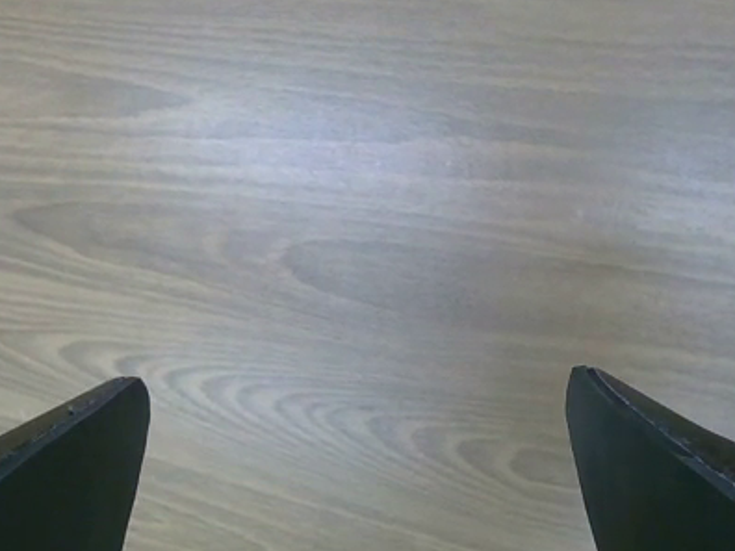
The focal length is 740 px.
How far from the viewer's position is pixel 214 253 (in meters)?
0.353

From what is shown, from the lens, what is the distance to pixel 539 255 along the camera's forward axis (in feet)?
0.992

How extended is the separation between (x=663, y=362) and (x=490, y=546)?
108 mm

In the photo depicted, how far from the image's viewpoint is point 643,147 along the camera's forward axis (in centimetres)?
28.7

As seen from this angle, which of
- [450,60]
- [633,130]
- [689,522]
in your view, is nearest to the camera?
[689,522]

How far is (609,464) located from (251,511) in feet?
0.859

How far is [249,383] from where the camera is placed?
35.0 centimetres

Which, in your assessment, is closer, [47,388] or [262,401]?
[262,401]

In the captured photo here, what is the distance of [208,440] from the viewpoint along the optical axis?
359 millimetres

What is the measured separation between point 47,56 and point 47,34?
1.1 centimetres

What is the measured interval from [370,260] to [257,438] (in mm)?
103

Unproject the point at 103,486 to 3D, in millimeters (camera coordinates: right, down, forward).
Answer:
(-46, 37, 126)

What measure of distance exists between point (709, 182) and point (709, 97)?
3.3 centimetres

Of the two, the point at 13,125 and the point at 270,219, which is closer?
the point at 270,219

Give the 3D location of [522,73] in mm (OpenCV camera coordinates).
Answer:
(64, -83, 302)

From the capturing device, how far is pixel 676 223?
0.933 feet

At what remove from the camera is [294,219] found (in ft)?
1.110

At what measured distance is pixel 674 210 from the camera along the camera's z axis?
0.284 m

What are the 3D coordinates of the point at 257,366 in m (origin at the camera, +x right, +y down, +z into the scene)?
(-0.052, 0.043, 0.348)

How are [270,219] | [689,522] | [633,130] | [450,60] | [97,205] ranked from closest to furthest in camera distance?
1. [689,522]
2. [633,130]
3. [450,60]
4. [270,219]
5. [97,205]

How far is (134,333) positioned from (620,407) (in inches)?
11.69

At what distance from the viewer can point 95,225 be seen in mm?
375

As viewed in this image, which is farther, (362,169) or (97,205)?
(97,205)
